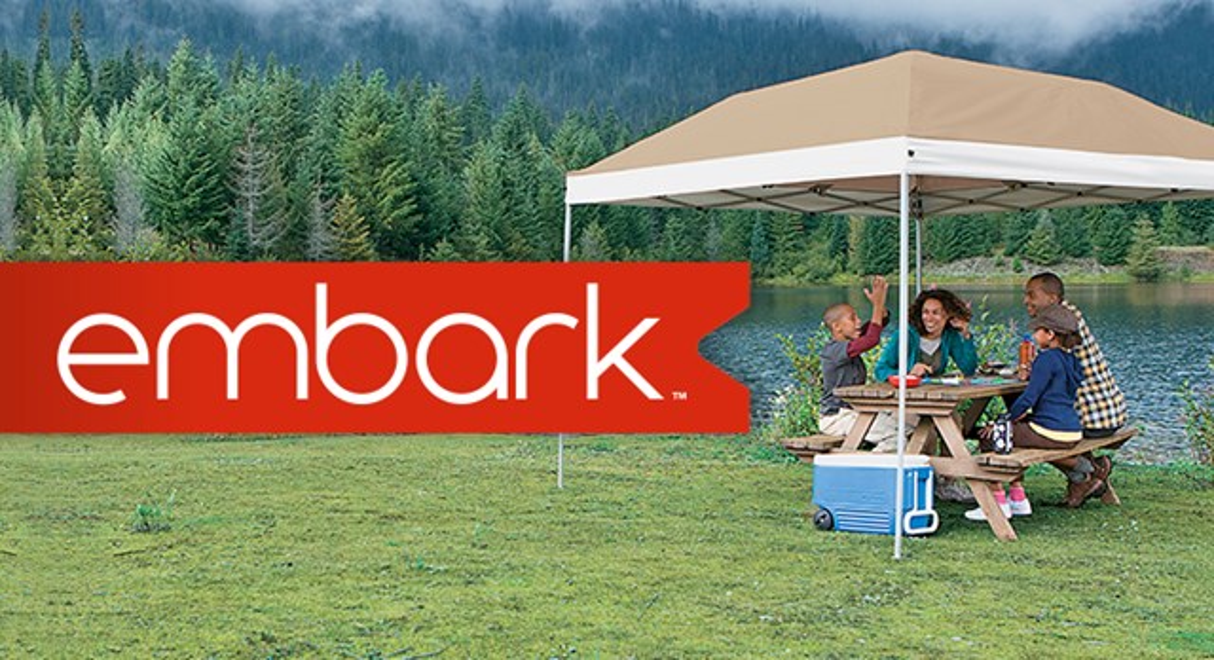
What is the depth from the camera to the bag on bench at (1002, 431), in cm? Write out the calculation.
Edge pixels: (1002, 414), (1004, 454)
Physical span parallel to the image plane ≈ 21.6 cm
Span in pixels = √((1004 - 1002)² + (454 - 414)²) = 40 px
Focal length ≈ 1410 px
Depth = focal length · physical span / span in pixels = 1410 · 21.6 / 40 = 761.4 cm
